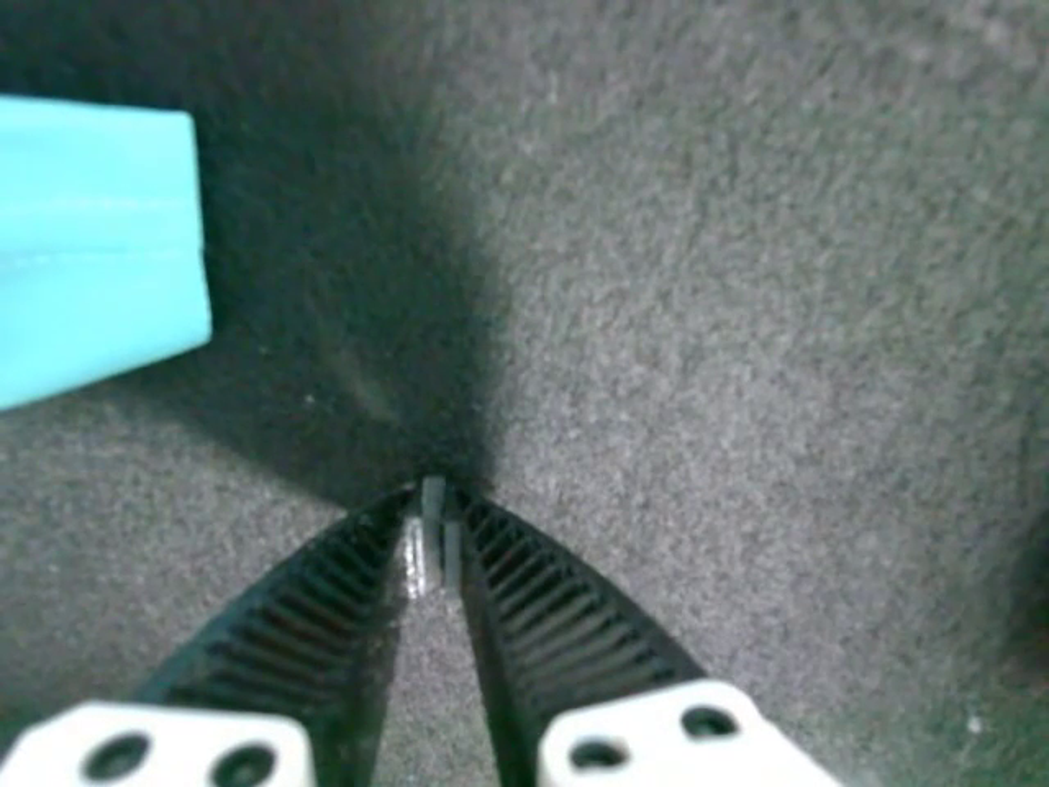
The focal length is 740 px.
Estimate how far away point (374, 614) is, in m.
0.098
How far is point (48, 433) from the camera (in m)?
0.142
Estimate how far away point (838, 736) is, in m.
0.158
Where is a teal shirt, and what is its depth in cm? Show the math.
Location: (90, 246)
Endpoints: (105, 105), (105, 376)
Span in pixels = 376 − 105 = 271 px
Actual span ≈ 4.2 cm
Distance from the camera = focal length × actual span ÷ span in pixels = 740 × 4.2 ÷ 271 = 11.5 cm
